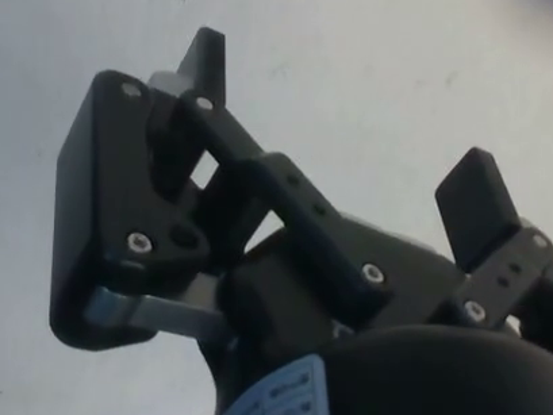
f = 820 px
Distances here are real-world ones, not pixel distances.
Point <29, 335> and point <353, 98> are 31.4 centimeters apart.
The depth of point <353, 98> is 48.8 centimeters.
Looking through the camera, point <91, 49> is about 45.3 centimeters away.
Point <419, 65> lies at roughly 47.5 centimeters from the camera.
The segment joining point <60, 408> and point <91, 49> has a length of 35.8 centimeters.
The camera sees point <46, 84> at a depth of 46.7 centimeters.
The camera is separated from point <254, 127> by 49.7 centimeters.
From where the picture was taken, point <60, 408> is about 68.7 centimeters away.
